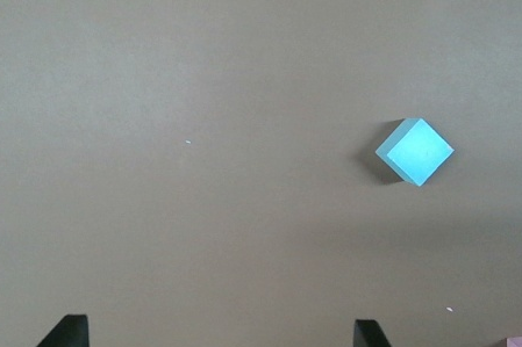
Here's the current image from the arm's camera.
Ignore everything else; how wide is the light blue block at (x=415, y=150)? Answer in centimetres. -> 6.9
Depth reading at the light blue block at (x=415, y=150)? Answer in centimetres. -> 55.1
